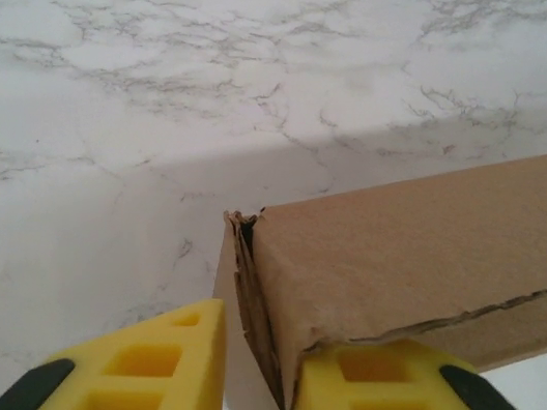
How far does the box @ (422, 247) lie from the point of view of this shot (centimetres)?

Roughly 8.9 cm.

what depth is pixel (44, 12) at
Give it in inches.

Roughly 12.9 in from the viewpoint.

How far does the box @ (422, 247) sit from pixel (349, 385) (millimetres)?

Estimated: 39 mm.

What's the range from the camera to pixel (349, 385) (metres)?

0.061 m from the camera.

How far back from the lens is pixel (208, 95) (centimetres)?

Maybe 31.8 cm.

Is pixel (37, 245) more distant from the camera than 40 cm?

no

